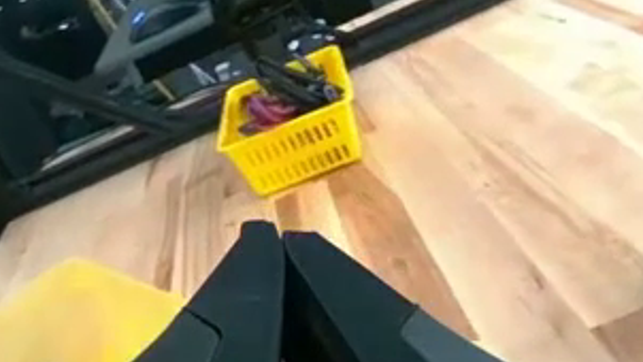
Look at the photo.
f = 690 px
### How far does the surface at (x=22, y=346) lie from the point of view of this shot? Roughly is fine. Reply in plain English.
Seen from the camera, the surface at (x=22, y=346) lies at a depth of 0.42 metres.

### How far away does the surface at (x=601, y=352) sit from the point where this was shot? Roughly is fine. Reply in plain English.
The surface at (x=601, y=352) sits 0.32 metres from the camera.

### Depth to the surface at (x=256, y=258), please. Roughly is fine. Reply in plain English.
From the viewpoint of this photo, the surface at (x=256, y=258) is 0.09 metres away.

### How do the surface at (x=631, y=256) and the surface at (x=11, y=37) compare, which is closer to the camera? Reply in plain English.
Of the two, the surface at (x=631, y=256) and the surface at (x=11, y=37), the one nearest the camera is the surface at (x=631, y=256).

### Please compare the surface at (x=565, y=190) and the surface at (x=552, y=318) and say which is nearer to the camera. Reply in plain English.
When the surface at (x=565, y=190) and the surface at (x=552, y=318) are compared by distance to the camera, the closer is the surface at (x=552, y=318).

